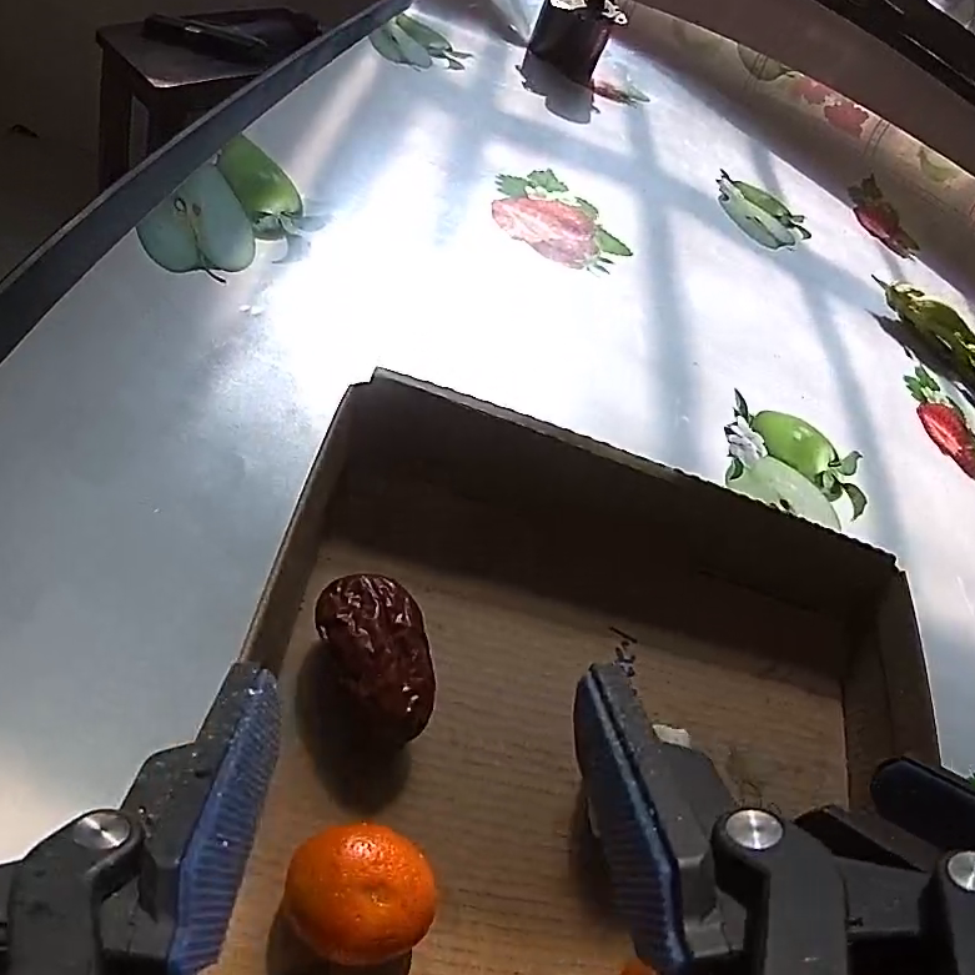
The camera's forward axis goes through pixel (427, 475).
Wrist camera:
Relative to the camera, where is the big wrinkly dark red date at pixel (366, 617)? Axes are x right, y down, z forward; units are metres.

[-0.015, 0.033, 0.185]

